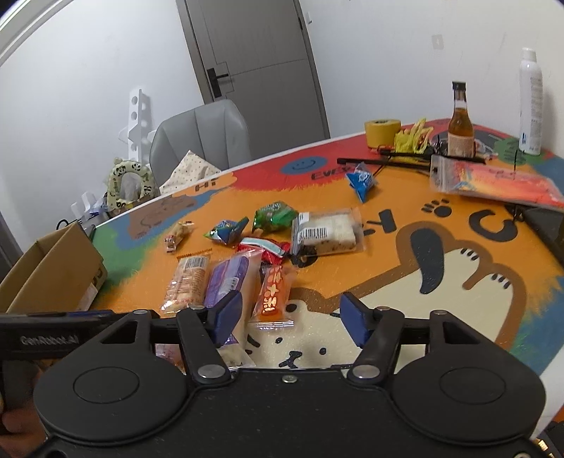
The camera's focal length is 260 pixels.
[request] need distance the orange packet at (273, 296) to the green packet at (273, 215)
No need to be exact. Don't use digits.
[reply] One hundred eighteen millimetres.
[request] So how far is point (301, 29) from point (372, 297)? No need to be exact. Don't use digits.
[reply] Two thousand ninety-three millimetres.
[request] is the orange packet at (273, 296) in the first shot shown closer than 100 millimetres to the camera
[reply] No.
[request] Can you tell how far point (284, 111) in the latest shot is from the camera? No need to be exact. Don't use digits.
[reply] One thousand eight hundred ninety-three millimetres.
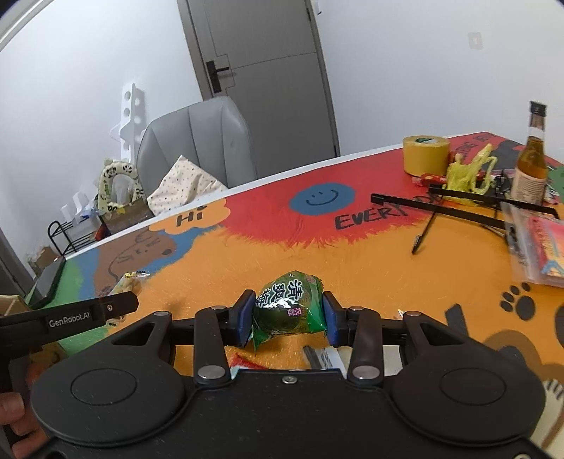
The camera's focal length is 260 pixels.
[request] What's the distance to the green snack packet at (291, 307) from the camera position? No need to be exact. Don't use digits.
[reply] One hundred twenty millimetres.
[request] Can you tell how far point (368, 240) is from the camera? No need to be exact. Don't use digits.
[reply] Two hundred eighty-one millimetres.
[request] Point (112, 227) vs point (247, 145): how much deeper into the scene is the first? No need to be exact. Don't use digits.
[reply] Six hundred seventy-one millimetres.
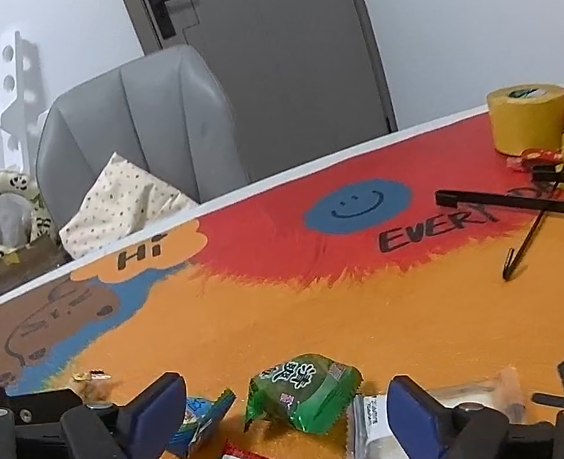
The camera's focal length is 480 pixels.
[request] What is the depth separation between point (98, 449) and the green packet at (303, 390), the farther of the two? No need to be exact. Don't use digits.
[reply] One hundred thirty-seven millimetres.
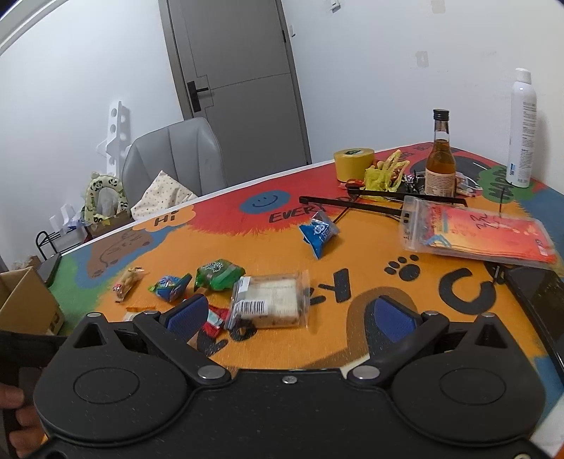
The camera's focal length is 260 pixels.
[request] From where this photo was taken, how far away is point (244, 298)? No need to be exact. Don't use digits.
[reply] Two hundred thirty-eight millimetres.
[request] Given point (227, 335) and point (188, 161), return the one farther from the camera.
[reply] Point (188, 161).
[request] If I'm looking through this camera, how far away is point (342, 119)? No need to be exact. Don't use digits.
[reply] One thousand three hundred twenty-three millimetres.
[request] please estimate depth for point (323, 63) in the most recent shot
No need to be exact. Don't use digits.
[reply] One thousand two hundred fifty millimetres.
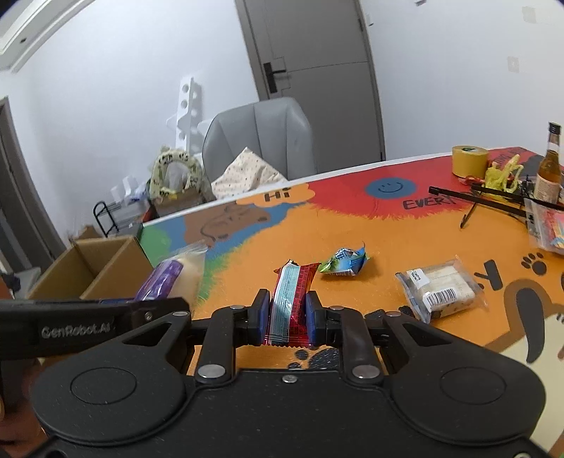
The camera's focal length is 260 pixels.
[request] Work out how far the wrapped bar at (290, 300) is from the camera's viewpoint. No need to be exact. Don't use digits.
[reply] One hundred twenty-six millimetres.
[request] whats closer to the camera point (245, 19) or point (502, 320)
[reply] Point (502, 320).
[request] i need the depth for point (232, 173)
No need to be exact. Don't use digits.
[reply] One thousand thirty-four millimetres.
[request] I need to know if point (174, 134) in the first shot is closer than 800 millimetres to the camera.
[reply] No.
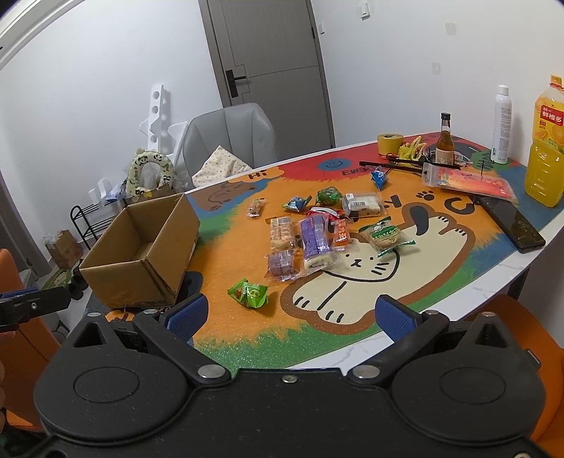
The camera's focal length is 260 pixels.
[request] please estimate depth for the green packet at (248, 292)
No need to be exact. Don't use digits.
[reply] Three hundred thirty-four millimetres.
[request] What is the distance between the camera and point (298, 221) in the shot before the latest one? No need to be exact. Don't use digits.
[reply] Four hundred twenty-one millimetres.
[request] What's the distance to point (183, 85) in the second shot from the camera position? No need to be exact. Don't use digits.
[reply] One thousand four hundred seventy-seven millimetres.
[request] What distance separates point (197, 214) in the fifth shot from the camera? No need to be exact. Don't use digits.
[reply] Five hundred forty millimetres.
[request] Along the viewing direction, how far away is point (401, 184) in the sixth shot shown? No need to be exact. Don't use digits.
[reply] Five hundred fifty-seven millimetres.
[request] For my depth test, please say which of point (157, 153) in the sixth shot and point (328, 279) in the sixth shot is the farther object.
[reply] Point (157, 153) in the sixth shot.
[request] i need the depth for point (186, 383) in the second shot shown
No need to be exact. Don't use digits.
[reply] Fifty-two millimetres.
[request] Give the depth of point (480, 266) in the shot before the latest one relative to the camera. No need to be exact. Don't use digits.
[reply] Two hundred forty-seven millimetres.
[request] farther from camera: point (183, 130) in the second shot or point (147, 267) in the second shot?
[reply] Point (183, 130) in the second shot.
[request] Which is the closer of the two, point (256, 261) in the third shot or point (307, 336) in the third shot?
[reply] Point (307, 336) in the third shot.
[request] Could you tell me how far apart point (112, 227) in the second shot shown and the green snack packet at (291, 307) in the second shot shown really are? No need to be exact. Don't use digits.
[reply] One thousand eight hundred sixty-five millimetres.
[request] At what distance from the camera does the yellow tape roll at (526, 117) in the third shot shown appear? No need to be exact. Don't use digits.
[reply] Three hundred eighty-three millimetres.
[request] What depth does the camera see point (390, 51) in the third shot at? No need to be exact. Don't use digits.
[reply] One thousand seven hundred seventy-one millimetres.
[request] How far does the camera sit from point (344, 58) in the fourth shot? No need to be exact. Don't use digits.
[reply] One thousand forty-four millimetres.
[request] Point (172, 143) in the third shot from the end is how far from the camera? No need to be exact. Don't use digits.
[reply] One thousand sixteen millimetres.
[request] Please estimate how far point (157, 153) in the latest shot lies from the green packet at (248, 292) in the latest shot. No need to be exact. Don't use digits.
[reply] One thousand six hundred ninety-eight millimetres.
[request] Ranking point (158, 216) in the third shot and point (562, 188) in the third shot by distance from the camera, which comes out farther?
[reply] Point (158, 216) in the third shot.
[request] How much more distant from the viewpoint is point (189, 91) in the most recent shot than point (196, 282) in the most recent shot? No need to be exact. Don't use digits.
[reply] One thousand three hundred fifty-two millimetres.
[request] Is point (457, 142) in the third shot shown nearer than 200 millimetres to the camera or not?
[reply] No.
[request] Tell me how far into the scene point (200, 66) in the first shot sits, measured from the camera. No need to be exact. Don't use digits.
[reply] One thousand five hundred sixty-one millimetres.
